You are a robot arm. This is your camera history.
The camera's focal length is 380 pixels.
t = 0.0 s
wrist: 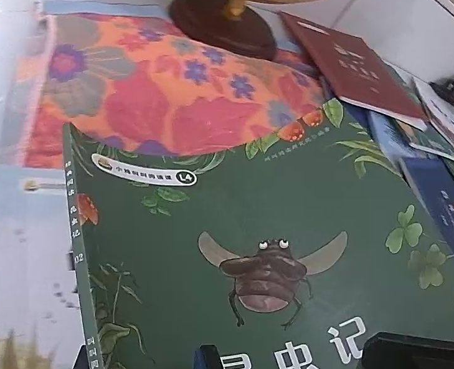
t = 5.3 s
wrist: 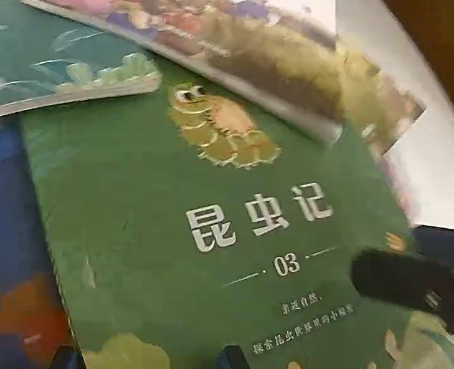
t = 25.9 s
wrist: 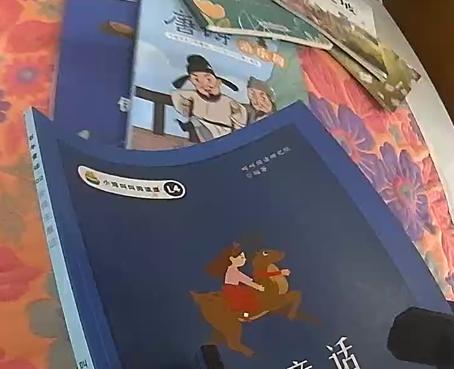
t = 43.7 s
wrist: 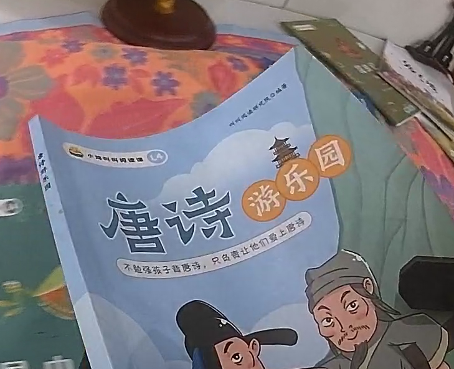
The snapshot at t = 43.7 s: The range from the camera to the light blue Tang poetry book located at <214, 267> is 15.8cm.
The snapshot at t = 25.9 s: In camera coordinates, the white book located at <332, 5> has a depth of 49.8cm.
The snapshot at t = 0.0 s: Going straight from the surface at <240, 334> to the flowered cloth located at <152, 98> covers 21.8cm.
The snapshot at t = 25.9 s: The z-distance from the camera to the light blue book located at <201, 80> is 30.2cm.
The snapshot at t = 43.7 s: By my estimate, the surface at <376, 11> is 63.5cm from the camera.
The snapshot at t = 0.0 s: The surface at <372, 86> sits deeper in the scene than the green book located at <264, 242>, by 32.2cm.
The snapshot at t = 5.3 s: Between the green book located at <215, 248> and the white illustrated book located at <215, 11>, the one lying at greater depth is the white illustrated book.
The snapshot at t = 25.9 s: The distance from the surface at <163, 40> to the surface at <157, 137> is 9.9cm.
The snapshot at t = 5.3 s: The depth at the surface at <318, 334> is 13.7cm.
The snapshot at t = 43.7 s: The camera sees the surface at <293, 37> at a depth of 53.8cm.
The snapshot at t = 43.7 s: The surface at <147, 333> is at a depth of 11.9cm.
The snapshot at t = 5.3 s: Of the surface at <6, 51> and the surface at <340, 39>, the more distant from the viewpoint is the surface at <340, 39>.
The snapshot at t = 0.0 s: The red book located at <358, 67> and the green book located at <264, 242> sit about 44.0cm from each other.
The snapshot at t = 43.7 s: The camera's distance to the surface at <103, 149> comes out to 17.8cm.
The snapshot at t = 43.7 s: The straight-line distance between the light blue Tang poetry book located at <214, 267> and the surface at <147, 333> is 4.7cm.
